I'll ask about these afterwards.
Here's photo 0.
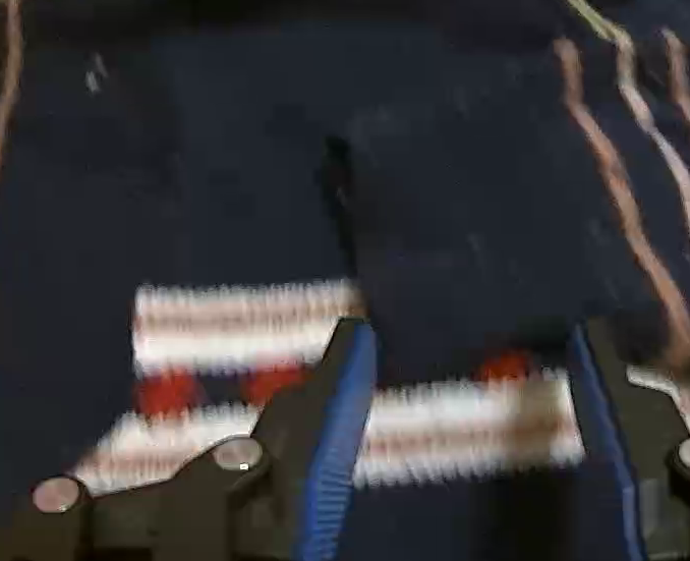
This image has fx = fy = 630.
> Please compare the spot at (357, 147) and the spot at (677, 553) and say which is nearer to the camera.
The spot at (677, 553)
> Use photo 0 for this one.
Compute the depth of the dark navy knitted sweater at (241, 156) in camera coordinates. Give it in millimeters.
153 millimetres
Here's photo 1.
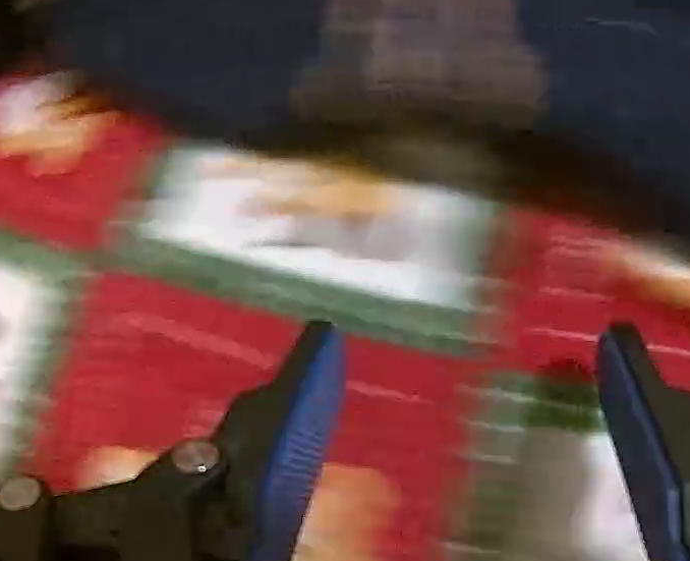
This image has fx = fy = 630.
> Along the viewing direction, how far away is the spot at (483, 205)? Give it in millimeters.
136 millimetres
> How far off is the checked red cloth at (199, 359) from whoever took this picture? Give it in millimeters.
130 millimetres
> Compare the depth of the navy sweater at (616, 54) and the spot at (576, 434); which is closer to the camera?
The spot at (576, 434)
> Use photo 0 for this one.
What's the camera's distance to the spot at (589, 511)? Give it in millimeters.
114 millimetres
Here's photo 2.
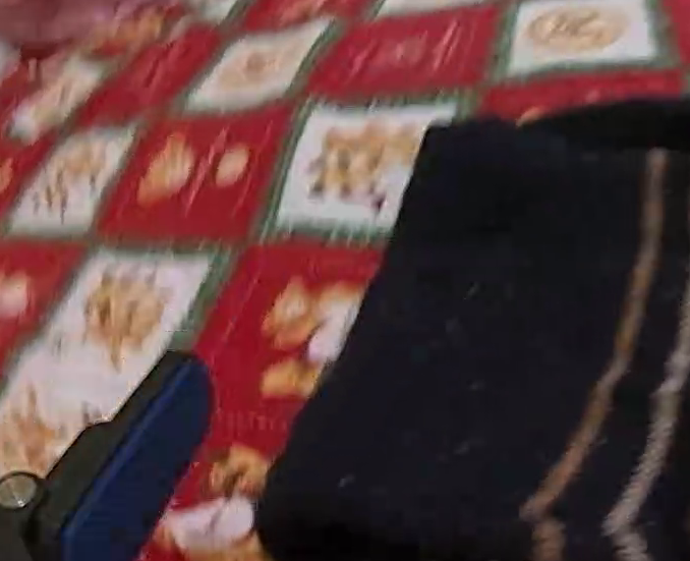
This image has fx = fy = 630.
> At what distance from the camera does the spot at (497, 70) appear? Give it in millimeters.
281 millimetres
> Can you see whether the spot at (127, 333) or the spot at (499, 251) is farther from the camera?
The spot at (127, 333)
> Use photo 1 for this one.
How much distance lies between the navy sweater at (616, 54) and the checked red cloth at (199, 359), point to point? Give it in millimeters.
125 millimetres
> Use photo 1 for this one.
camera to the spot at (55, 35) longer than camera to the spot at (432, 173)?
Yes
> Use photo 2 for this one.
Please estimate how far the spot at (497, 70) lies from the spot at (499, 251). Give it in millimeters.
126 millimetres
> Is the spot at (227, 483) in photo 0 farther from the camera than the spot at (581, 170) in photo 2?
No
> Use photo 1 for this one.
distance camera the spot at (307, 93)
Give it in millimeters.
147 millimetres
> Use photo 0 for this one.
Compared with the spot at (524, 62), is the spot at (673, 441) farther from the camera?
No
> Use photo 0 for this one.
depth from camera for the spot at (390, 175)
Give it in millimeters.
146 millimetres
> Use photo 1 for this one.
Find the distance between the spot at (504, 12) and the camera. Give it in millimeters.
149 millimetres
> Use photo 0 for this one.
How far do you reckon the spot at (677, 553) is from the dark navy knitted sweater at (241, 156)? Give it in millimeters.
129 millimetres
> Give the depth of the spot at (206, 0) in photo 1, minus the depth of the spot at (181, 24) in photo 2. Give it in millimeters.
-279 millimetres
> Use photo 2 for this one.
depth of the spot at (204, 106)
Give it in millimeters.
340 millimetres
